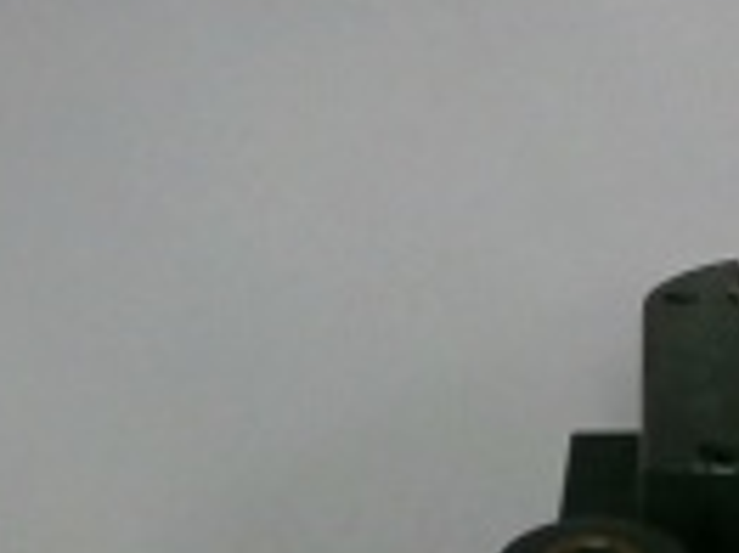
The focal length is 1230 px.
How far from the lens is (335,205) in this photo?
0.137m

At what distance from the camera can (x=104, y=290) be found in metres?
0.143

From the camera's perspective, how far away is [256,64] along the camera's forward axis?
15.1 centimetres

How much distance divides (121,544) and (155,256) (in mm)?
32

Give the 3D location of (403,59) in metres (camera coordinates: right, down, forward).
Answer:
(0.004, -0.025, 0.143)

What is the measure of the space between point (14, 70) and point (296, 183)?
0.044m

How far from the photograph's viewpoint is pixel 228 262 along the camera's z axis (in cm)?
13.9

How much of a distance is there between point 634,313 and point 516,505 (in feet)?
0.072

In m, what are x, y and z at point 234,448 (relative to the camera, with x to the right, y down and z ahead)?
(-0.012, 0.017, 0.128)

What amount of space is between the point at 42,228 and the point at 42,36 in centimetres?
2.8

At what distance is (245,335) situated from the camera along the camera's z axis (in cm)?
13.4

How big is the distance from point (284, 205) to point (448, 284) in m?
0.023

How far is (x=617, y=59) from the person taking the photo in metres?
0.132

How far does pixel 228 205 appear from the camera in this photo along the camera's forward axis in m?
0.143

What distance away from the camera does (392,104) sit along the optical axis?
0.462 ft

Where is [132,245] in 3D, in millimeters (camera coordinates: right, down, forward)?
(-25, -3, 145)

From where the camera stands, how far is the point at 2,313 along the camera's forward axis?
5.79 inches
